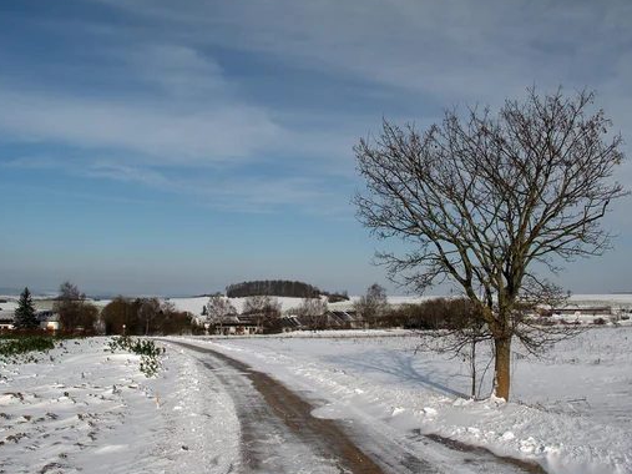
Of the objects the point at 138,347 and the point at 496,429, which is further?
the point at 138,347

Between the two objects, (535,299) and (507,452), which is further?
(535,299)

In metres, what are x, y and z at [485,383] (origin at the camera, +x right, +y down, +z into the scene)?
(7.04, 6.08, 22.85)

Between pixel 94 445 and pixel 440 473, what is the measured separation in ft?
18.4

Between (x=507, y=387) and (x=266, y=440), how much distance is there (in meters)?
5.93

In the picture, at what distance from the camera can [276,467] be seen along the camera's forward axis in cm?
783

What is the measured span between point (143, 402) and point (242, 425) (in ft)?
14.2

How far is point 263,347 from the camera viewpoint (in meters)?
43.0

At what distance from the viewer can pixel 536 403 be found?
53.2 feet

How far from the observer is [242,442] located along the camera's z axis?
31.0 ft

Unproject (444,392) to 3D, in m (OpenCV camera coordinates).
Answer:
(4.12, 4.98, 17.67)

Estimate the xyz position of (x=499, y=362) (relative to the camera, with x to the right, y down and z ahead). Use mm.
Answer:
(4182, 2860, 12559)

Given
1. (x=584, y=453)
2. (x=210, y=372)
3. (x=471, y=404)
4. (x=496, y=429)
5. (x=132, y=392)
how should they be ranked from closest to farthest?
(x=584, y=453) < (x=496, y=429) < (x=471, y=404) < (x=132, y=392) < (x=210, y=372)

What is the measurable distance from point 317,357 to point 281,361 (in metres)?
7.25

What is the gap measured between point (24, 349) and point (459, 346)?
25.9m

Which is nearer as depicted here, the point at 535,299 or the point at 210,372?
the point at 535,299

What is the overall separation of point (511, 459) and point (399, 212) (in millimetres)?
6355

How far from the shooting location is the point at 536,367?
91.3 ft

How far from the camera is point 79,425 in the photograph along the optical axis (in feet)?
34.5

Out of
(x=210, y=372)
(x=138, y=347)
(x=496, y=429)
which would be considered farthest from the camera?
(x=138, y=347)

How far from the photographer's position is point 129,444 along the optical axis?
30.4ft

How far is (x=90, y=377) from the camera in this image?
1872 cm

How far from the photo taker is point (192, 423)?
11086 millimetres
